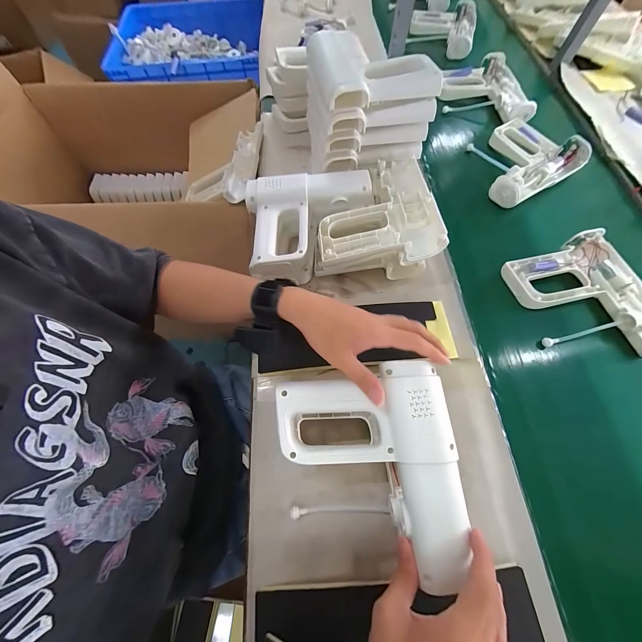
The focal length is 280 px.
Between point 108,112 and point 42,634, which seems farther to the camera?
point 108,112

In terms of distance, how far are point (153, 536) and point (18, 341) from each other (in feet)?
0.891

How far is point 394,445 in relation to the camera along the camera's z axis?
290 millimetres

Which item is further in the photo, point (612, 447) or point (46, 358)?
point (612, 447)

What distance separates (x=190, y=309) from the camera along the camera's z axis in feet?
1.229

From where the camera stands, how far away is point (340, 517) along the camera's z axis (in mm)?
353

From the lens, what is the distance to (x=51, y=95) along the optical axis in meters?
0.816

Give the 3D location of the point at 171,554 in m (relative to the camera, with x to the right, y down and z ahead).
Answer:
(-0.180, 0.281, 0.342)

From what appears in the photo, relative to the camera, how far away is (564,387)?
60.1 cm

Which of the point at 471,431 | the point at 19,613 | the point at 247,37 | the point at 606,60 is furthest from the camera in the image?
the point at 247,37

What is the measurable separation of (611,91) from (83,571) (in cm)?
126.4

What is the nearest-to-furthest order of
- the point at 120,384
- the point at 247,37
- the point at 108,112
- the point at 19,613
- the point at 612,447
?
the point at 19,613 < the point at 120,384 < the point at 612,447 < the point at 108,112 < the point at 247,37

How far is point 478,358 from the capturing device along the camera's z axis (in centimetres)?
42.3

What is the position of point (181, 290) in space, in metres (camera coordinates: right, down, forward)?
(-0.181, -0.039, 0.368)

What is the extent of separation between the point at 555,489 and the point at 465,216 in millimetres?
610

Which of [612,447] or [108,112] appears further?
[108,112]

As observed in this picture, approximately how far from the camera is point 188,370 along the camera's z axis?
0.468m

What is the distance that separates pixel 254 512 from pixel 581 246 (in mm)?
669

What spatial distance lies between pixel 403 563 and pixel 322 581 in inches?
4.62

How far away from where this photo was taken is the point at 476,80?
71.3cm

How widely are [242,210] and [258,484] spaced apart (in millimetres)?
490

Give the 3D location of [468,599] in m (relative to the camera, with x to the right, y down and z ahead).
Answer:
(0.114, 0.215, 0.219)

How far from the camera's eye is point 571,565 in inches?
21.08
